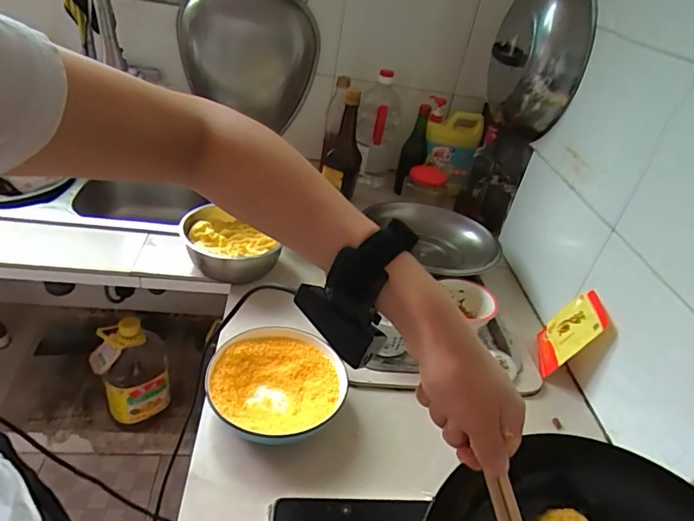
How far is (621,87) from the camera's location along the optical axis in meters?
0.792

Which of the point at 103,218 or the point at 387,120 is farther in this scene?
the point at 387,120

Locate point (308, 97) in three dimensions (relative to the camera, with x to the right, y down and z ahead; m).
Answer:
(-0.103, -0.436, 1.264)

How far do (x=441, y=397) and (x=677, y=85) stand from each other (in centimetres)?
63.9

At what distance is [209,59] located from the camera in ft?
4.308

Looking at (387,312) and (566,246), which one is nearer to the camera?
(387,312)

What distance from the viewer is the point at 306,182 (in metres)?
0.318

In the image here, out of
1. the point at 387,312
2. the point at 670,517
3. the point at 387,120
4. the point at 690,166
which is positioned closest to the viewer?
the point at 387,312

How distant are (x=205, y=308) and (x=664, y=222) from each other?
4.576ft

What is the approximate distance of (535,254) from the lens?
1.039m

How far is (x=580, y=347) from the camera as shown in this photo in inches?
29.88

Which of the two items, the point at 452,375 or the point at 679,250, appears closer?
the point at 452,375

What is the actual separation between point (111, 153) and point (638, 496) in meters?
0.517

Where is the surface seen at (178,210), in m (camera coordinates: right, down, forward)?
(-0.454, -0.134, 1.273)

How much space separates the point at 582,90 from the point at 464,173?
421 millimetres

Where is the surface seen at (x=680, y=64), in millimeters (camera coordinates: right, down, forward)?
(463, -271, 656)

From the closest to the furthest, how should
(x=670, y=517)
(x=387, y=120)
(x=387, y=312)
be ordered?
(x=387, y=312) < (x=670, y=517) < (x=387, y=120)

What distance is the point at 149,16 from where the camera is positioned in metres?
1.191

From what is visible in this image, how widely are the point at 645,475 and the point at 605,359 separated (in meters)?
0.337

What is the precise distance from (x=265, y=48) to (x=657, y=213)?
961 millimetres

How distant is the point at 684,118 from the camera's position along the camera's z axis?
2.154ft

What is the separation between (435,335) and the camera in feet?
0.920

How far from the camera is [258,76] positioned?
129.1 cm
